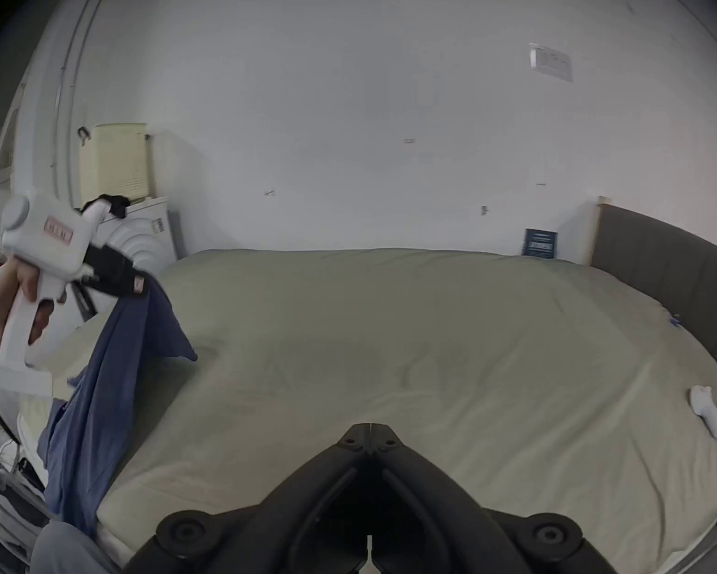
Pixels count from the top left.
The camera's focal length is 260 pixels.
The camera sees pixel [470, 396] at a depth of 0.336 m.
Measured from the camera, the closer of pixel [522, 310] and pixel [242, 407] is pixel [242, 407].
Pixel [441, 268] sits 0.836 m from the camera.
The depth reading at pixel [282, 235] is 1.230 m.
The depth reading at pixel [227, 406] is 0.333 m.
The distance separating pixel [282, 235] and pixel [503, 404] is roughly 1.162 m.
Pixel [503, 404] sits 0.313 m from the camera.
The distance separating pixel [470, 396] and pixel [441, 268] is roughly 0.558 m.
